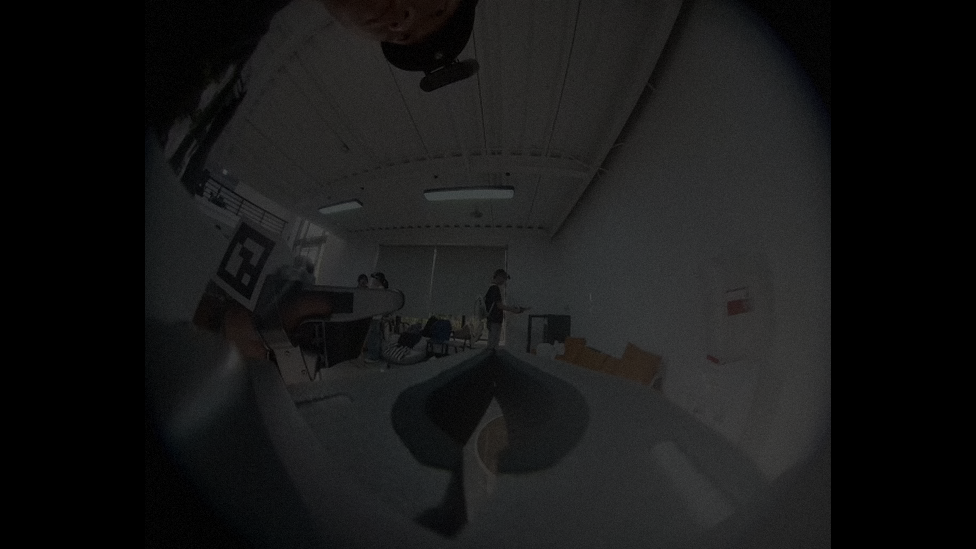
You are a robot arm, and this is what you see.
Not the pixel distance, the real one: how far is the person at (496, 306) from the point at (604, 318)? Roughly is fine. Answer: 5 feet
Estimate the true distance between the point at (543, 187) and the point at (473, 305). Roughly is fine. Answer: 10 feet
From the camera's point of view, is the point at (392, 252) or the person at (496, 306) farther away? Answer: The point at (392, 252)
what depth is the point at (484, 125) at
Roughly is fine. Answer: 5 feet
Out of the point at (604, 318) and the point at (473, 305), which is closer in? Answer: The point at (604, 318)
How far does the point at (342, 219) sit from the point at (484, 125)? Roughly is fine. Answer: 15 feet
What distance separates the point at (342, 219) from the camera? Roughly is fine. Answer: 12 feet
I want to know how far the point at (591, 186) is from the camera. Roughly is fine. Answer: 7 feet
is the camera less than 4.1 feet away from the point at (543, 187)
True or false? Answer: False
